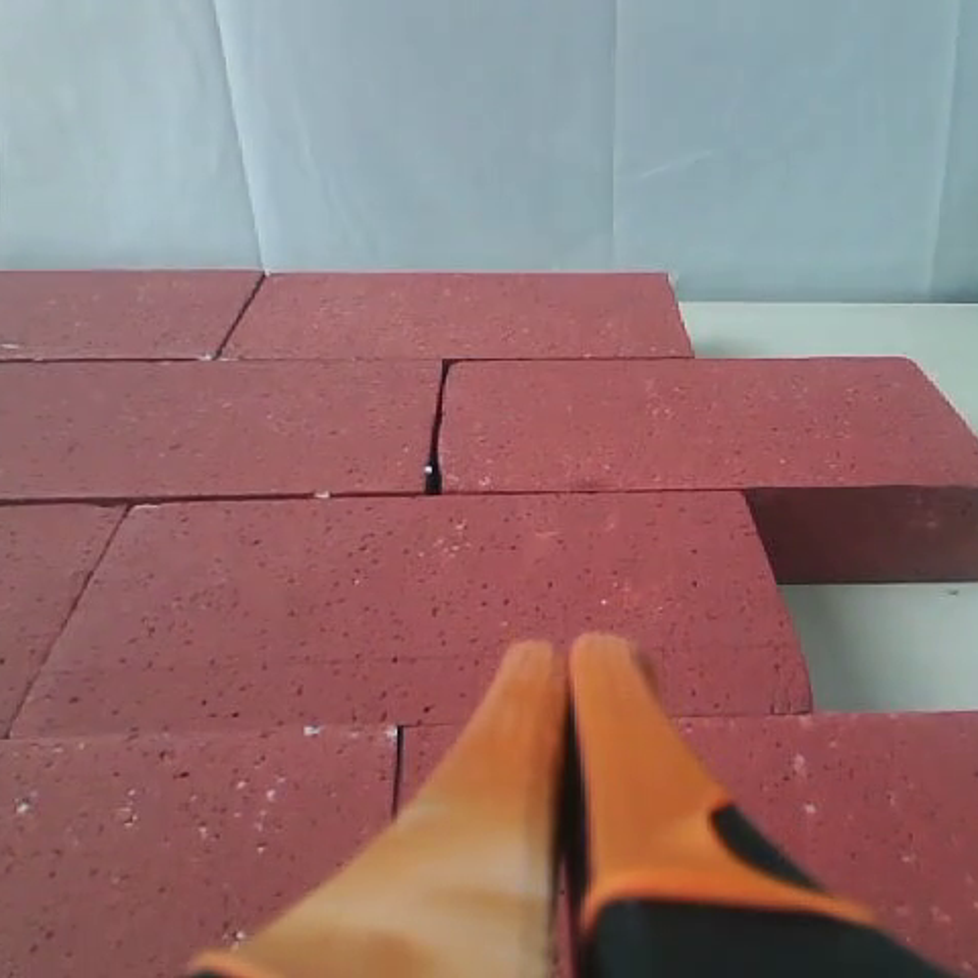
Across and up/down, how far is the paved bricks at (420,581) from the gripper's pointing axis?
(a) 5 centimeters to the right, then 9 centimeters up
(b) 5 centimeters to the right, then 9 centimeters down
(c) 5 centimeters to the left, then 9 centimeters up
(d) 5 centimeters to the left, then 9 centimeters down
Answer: (d)
